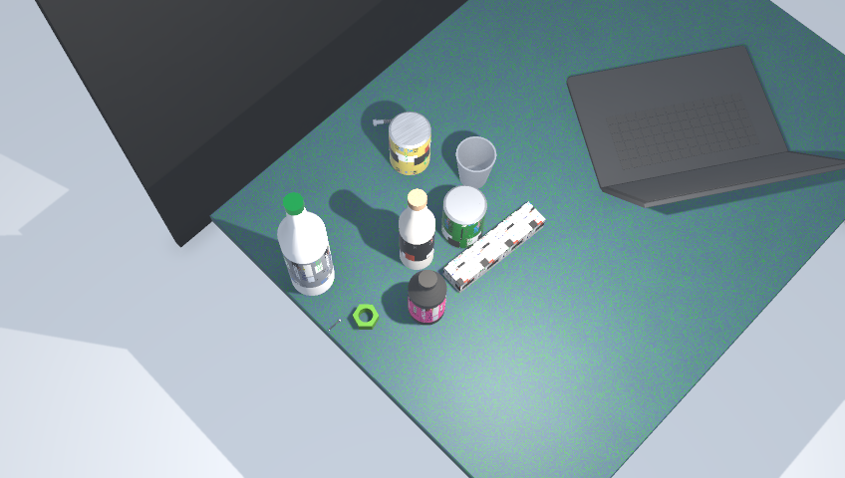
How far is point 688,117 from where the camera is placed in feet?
5.888

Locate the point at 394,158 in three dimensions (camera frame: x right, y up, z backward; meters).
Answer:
(-0.051, 0.143, -1.717)

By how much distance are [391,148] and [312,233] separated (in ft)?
0.968

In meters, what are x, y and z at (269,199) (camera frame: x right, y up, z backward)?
(-0.275, 0.071, -1.732)

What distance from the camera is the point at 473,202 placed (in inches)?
63.48

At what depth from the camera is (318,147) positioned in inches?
69.85

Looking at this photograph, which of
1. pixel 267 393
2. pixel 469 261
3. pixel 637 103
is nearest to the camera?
pixel 469 261

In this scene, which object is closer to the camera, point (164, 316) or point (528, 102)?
point (528, 102)

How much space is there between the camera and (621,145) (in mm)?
1768

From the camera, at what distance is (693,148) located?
176.7 centimetres

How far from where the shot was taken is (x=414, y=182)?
1.748m

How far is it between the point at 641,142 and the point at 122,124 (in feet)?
3.204

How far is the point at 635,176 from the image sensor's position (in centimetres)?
174.5

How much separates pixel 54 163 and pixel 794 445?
1.915 meters

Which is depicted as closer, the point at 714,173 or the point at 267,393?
the point at 714,173

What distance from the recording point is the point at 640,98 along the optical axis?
71.24 inches

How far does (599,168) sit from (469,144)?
24.6 centimetres
